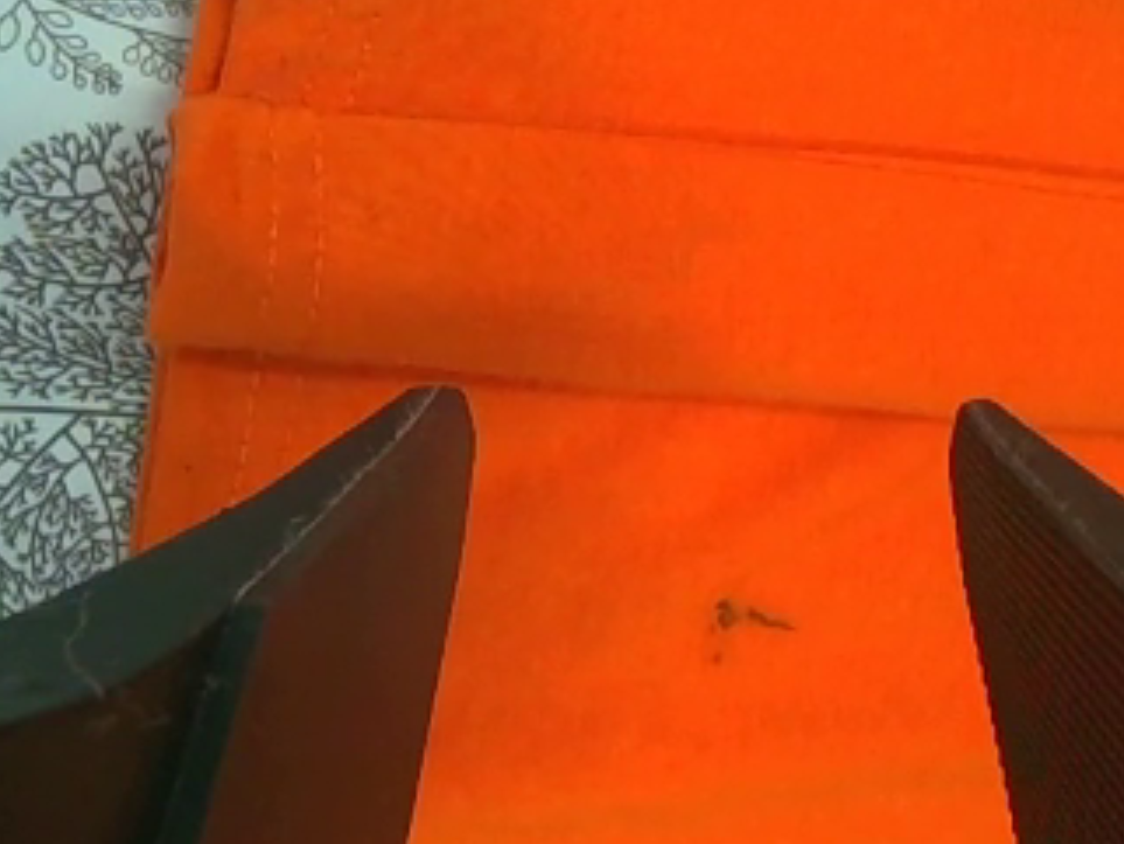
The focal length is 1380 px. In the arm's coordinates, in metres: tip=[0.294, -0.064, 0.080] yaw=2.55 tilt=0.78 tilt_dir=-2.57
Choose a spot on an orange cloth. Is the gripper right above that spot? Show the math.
Orange cloth: at (719, 106)
Where the gripper would land: (563, 323)
Error right in the image ≈ 0.025 m
Error up in the image ≈ 0.030 m
Image right, in the arm's axes = (cos(yaw), sin(yaw)) = (cos(2.55), sin(2.55)) = (-0.830, 0.558)
Image up, in the arm's axes = (-sin(yaw), cos(yaw)) = (-0.558, -0.830)
Move = error right · image right + error up · image up = 0.025 · (-0.830, 0.558) + 0.030 · (-0.558, -0.830) = (-0.037, -0.011) m
New position = tip + move = (0.294, -0.064) + (-0.037, -0.011) = (0.257, -0.075) m
Distance to move = √((-0.037)² + (-0.011)²) = 0.039 m
Lined up (within 0.02 m)? 0.039 ≥ 0.02, so no
